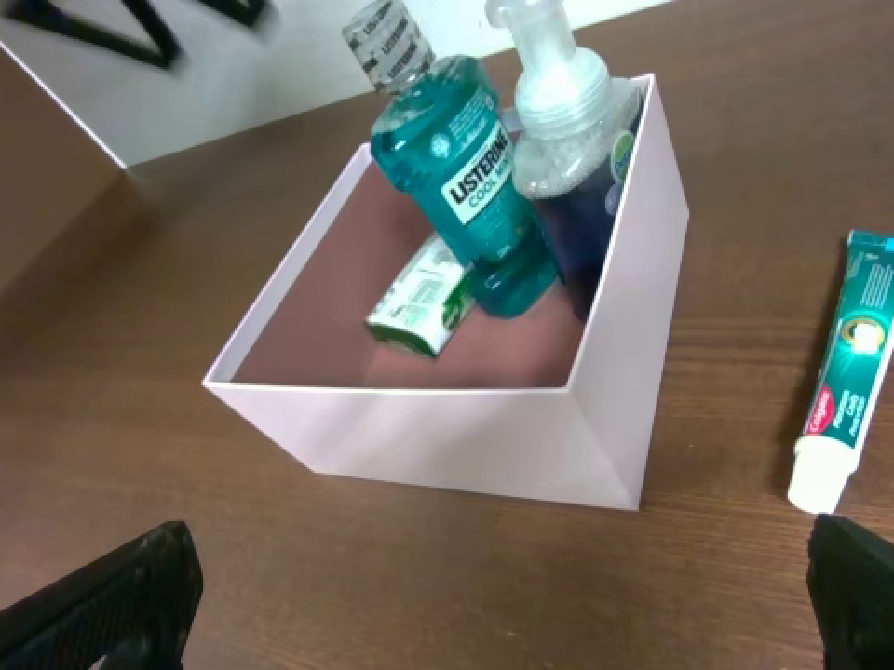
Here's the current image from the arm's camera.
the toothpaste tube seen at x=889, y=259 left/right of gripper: right
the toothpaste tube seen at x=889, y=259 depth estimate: 0.271 meters
